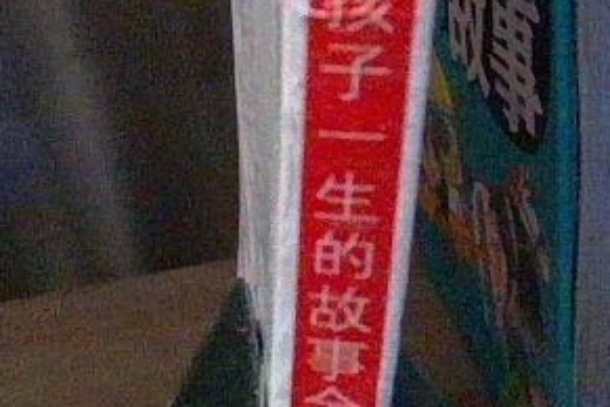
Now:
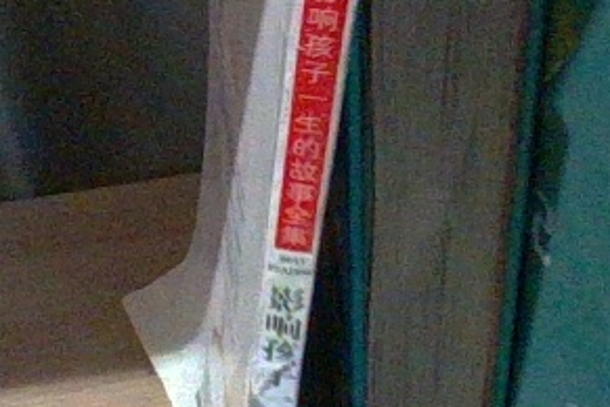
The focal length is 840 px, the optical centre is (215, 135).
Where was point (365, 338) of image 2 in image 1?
[572, 342]
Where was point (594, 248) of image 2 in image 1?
out of view
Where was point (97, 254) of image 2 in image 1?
hidden
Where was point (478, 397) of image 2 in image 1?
out of view
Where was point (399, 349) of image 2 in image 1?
[605, 354]
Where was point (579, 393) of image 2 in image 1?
out of view
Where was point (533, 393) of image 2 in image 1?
out of view
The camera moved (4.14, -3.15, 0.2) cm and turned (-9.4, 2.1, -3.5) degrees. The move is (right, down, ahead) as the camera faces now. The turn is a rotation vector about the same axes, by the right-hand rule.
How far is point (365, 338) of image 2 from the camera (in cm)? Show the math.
Same point in image 1: (572, 342)
Lens distortion: small
With the camera's turn undone = (572, 342) rotated by (9.4, -2.1, 3.5) degrees = (518, 218)
Disparity in x = 518 - 365 = 153 px
Pixels from centre = 518 - 215 = 303 px
Depth = (focal length · move right - pixels from centre · move ahead) / disparity = (840 · 4.14 - 303 · 0.2) / 153 = (3477.6 - 60.6) / 153 = 3417 / 153 = 22.3 cm
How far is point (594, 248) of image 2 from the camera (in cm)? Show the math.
Same point in image 1: out of view, so can't triangulate
Depth ≈ 16.7 cm
